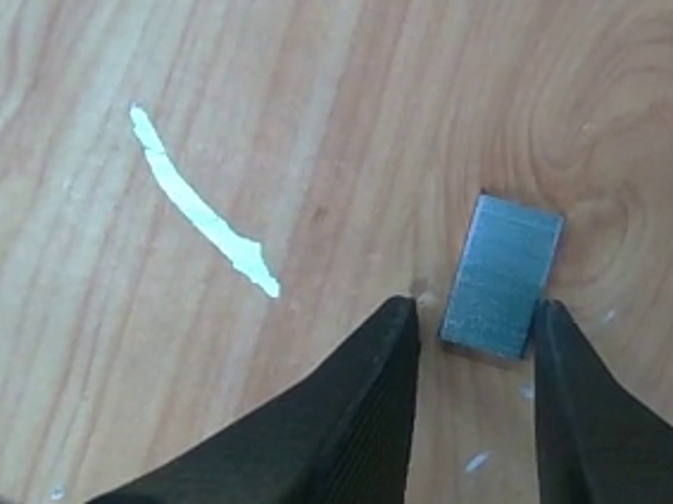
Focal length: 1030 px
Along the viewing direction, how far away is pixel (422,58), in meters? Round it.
0.15
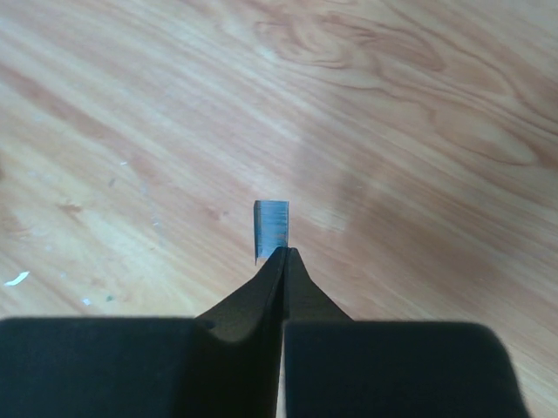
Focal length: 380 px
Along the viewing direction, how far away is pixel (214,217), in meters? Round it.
0.21
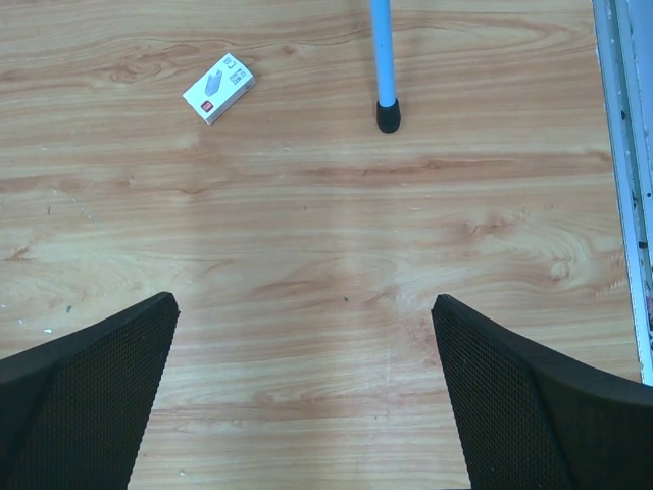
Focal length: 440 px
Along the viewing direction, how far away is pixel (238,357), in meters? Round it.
0.36
